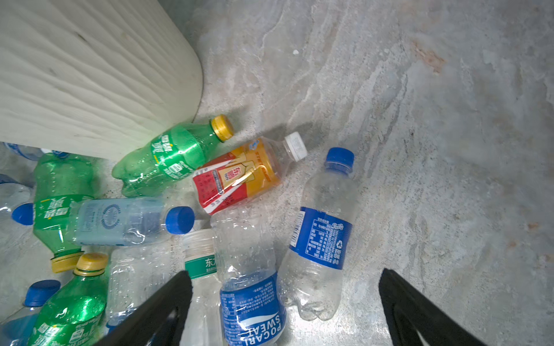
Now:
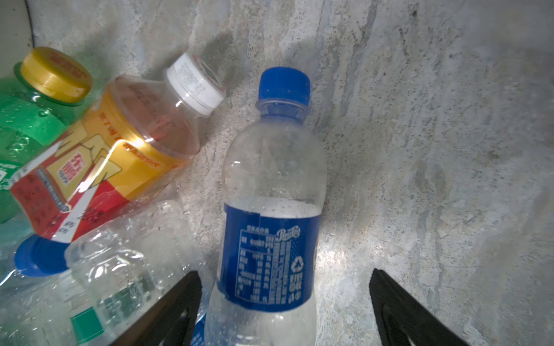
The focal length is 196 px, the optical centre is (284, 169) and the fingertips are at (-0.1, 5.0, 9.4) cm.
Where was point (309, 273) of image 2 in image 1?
[343, 253]
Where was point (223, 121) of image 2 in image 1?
[297, 166]
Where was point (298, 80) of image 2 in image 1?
[349, 155]
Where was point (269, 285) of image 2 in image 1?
[324, 250]
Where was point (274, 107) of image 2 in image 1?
[334, 165]
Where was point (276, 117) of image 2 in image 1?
[335, 170]
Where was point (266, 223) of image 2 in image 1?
[328, 218]
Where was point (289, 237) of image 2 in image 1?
[337, 228]
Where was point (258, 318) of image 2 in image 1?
[316, 266]
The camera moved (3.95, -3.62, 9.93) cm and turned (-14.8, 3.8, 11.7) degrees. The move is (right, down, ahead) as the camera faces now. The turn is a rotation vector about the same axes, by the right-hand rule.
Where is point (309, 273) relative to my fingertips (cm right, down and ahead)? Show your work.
Match in image 1: (343, 253)
Lens distortion: small
Without the rotation = (343, 253) rotated by (14.8, -3.8, -11.7) degrees = (335, 186)
Disparity in y = 186 − 273 = -87 px
Pixels from centre = 186 − 169 = 17 px
Depth = (focal length × move down − pixels from centre × move ahead) ÷ disparity = (196 × (-3.62) − 17 × 9.93) ÷ (-87) = (-709.52 − 168.81) ÷ (-87) = -878.33 ÷ (-87) = 10.1 cm
Right of the camera ≈ 1.3 cm
Down from the camera ≈ 5.0 cm
From the fingertips = (right, down, depth) − fingertips = (1.3, 5.0, 10.1) − (-0.1, 5.0, 9.4) = (1.4, 0.0, 0.7) cm
Between the fingers? maybe
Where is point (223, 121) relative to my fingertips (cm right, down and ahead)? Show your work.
Match in image 1: (297, 166)
Lens distortion: small
Without the rotation = (297, 166) rotated by (14.8, -3.8, -11.7) degrees = (278, 113)
Disparity in x = 278 − 223 = 55 px
Pixels from centre = 278 − 284 = -6 px
Depth = (focal length × move right − pixels from centre × move ahead) ÷ disparity = (196 × 3.95 − (-6) × 9.93) ÷ 55 = (774.2 − (-59.58)) ÷ 55 = 833.78 ÷ 55 = 15.2 cm
Right of the camera ≈ -4.7 cm
Down from the camera ≈ -3.5 cm
From the fingertips = (right, down, depth) − fingertips = (-4.7, -3.5, 15.2) − (-0.1, 5.0, 9.4) = (-4.6, -8.5, 5.8) cm
Between the fingers? no
